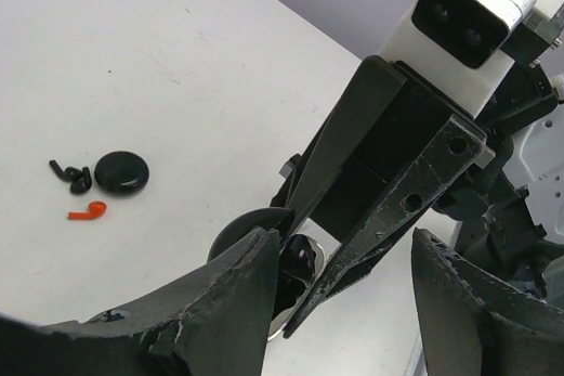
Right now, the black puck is 34.6 cm from the gripper tips.
